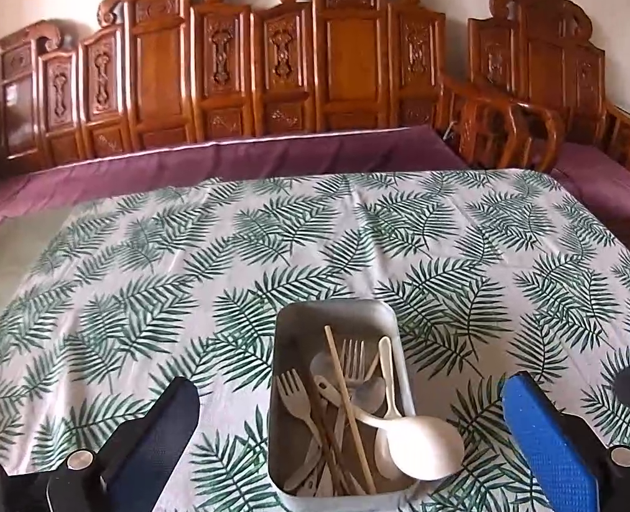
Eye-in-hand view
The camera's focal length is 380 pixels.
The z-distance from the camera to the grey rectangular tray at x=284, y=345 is 0.39 meters.
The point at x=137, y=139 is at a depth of 1.30 meters.
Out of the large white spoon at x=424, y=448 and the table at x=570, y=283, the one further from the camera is the table.
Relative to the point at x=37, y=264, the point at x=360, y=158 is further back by 0.54 meters.
